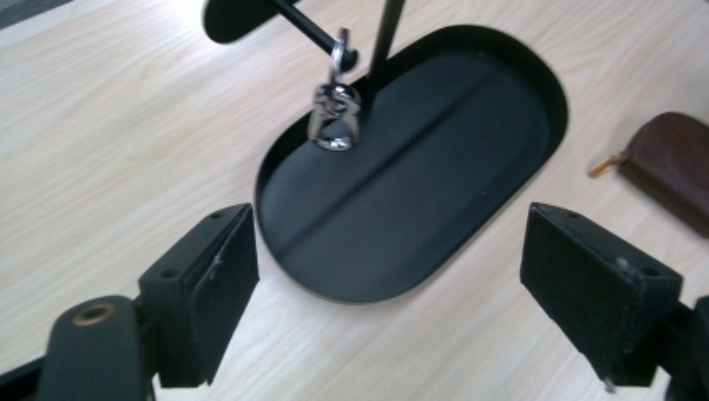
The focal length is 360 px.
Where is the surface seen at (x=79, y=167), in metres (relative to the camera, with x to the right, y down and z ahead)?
(-0.214, -0.026, 0.280)

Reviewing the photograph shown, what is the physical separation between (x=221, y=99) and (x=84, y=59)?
4.90 inches

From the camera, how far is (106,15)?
12.97 inches

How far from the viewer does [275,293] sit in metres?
0.262

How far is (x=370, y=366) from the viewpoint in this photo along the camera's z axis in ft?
0.826

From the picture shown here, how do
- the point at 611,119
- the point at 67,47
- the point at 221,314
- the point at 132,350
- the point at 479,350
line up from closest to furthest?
the point at 132,350, the point at 221,314, the point at 479,350, the point at 67,47, the point at 611,119

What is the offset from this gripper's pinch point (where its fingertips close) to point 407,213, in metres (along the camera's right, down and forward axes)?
(0.033, 0.002, 0.180)

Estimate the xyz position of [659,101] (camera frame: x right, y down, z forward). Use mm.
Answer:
(309, -101, 365)

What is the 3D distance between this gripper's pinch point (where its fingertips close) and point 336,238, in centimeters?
16.9

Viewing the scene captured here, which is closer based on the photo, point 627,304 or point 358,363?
point 627,304

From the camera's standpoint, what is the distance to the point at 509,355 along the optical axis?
0.862 ft

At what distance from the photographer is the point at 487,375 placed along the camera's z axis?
0.257 m

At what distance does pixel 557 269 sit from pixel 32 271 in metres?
0.321

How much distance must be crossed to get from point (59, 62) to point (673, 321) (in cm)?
41.8

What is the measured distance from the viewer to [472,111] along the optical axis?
1.090ft

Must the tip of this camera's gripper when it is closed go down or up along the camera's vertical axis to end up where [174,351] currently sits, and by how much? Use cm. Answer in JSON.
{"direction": "down", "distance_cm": 2.1}

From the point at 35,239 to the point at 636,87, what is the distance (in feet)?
1.797

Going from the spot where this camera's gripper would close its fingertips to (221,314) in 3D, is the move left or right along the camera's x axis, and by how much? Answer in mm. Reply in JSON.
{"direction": "left", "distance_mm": 38}

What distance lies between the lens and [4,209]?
26.3 cm

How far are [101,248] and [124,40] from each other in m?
0.189

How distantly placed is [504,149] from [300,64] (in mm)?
200

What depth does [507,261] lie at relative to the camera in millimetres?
288

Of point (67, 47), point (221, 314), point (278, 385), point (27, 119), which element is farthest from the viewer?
point (67, 47)

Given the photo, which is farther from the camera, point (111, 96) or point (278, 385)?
point (111, 96)

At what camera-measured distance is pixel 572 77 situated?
36.3cm

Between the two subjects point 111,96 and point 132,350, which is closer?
point 132,350

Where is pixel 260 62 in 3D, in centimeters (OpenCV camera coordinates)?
(-8.6, -12.6, 33.0)
